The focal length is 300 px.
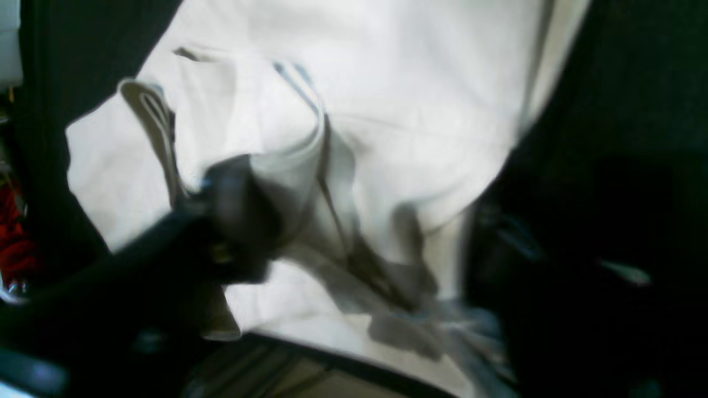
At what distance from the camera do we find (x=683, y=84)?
0.066 m

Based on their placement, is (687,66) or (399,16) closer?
(687,66)

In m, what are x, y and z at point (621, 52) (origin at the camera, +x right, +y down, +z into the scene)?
(0.063, -0.035, 0.071)

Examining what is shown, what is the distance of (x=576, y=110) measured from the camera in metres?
0.070

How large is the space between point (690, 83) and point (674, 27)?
0.013 meters

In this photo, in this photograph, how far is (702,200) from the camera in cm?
6.1

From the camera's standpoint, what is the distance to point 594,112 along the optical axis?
72 millimetres

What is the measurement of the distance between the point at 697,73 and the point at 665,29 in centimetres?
1.2

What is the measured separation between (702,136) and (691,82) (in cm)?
1.3

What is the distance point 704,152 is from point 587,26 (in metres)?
0.038

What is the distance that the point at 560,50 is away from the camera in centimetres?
7.4

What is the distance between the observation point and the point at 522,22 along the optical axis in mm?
76

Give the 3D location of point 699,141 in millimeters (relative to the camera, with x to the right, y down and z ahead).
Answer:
(78, -13, 67)

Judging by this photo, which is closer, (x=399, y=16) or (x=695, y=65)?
(x=695, y=65)

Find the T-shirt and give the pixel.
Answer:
(420, 111)

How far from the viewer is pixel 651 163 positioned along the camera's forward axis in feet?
0.218

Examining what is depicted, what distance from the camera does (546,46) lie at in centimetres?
7.3
